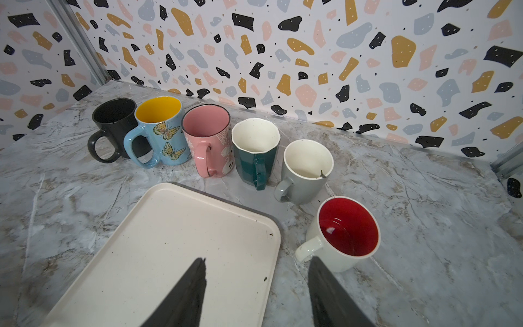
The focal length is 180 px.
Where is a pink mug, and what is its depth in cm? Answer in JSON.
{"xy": [206, 121], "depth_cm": 37.0}
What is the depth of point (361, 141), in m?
0.474
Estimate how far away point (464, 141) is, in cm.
45.2
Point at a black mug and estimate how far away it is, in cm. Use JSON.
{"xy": [113, 115], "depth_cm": 40.6}
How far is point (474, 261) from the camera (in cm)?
30.6
